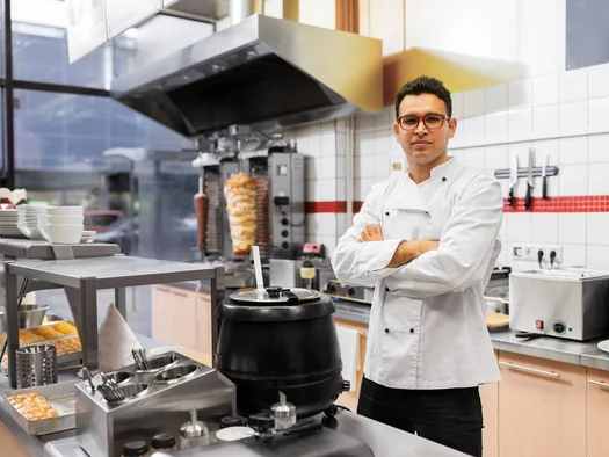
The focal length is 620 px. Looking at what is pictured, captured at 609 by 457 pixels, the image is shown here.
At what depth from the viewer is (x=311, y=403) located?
1417mm

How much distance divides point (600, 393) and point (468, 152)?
1757 mm

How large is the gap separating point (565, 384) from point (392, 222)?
1.11 metres

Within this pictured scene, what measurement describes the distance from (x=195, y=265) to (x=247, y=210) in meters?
3.02

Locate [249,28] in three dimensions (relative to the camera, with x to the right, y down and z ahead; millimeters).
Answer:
(-344, -1264, 3915)

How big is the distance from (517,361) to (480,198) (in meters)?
1.11

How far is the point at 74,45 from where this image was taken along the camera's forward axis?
3.15 meters

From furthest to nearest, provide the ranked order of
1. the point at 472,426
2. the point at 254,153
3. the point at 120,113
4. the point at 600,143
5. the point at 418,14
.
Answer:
the point at 120,113 > the point at 254,153 > the point at 418,14 > the point at 600,143 > the point at 472,426

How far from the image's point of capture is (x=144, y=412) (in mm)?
1339

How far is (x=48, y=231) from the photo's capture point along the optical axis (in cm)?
212

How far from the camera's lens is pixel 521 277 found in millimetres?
2867

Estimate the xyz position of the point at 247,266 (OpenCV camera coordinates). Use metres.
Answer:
(-0.45, 0.30, 4.95)

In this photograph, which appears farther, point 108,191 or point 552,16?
point 108,191

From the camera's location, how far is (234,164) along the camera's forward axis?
5.25 meters

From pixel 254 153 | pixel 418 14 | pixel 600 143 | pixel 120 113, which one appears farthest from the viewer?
pixel 120 113

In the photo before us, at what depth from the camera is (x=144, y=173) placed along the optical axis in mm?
5931

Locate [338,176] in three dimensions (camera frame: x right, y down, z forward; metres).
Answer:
(0.25, -0.39, 4.68)

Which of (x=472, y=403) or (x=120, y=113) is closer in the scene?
(x=472, y=403)

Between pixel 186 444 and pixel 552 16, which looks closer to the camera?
pixel 186 444

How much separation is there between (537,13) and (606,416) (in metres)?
2.19

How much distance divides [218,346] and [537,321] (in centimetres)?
180

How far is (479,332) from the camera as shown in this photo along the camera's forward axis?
1999 millimetres

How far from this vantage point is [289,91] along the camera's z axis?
484cm
